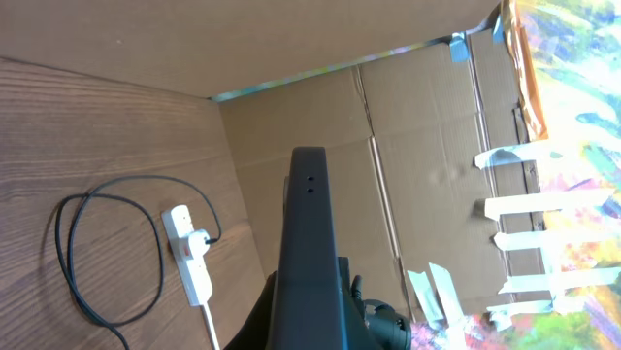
Q1. What's the distance from my viewpoint to the point at (x=116, y=135)? Tell me briefly.
A1. I'd say 548 millimeters.

Q2. What is the depth value of the point at (x=495, y=76)? Tell me briefly.
A2. Looks like 860 millimeters.

Q3. What's the z-distance of the point at (x=368, y=214) from the camera? Tell me briefly.
A3. Around 959 millimeters.

